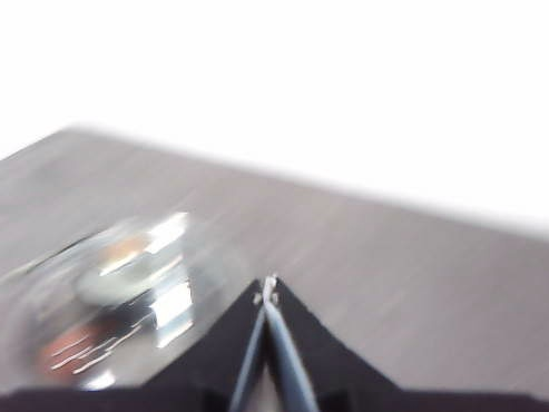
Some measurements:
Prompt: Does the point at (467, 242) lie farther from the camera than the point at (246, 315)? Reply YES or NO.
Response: YES

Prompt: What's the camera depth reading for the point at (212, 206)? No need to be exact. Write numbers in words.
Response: Thirty-four inches

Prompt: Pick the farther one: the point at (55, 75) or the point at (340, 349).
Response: The point at (55, 75)

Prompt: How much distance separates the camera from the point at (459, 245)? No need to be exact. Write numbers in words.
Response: Thirty-one inches

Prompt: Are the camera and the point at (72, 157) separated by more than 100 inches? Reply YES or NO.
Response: NO

